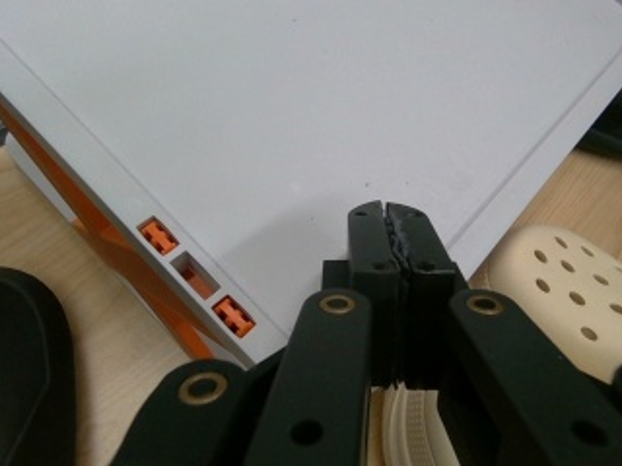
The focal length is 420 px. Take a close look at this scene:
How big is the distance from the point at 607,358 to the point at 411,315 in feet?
0.686

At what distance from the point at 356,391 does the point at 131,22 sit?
0.132 m

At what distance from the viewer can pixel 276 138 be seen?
125mm

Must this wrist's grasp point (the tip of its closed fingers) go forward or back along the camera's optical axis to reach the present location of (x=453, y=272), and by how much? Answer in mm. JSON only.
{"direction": "back", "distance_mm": 35}

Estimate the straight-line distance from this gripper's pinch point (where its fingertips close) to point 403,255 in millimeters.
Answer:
26

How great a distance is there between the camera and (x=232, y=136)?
12.2 centimetres

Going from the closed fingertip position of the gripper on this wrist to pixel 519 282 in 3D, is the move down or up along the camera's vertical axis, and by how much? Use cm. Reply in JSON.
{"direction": "down", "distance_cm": 2.3}

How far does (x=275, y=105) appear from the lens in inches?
5.11

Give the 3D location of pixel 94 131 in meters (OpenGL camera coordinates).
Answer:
(-0.057, 0.027, -0.115)

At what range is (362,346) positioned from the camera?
62 millimetres

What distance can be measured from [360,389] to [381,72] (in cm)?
11.8

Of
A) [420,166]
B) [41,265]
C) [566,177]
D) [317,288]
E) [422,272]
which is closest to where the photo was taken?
[422,272]

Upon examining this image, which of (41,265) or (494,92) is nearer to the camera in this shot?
(494,92)

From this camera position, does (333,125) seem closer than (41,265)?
Yes

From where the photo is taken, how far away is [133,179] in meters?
0.108

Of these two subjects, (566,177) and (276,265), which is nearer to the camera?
(276,265)

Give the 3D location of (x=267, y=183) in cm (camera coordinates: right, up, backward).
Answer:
(-1.2, 1.4, -11.8)

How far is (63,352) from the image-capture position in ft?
0.746

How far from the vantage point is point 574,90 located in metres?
0.156

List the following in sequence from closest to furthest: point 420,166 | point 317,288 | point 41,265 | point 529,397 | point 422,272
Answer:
1. point 529,397
2. point 422,272
3. point 317,288
4. point 420,166
5. point 41,265

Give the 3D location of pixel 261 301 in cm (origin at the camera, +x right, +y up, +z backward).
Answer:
(-1.2, -1.6, -10.1)

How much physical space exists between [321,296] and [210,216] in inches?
1.83

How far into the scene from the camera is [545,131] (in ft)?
0.472

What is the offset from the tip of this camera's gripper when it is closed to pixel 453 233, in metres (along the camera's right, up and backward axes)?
(0.023, 0.006, -0.009)

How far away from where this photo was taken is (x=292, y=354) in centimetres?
6.2

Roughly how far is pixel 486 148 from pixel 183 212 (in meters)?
0.098

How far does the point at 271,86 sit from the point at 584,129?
0.370 ft
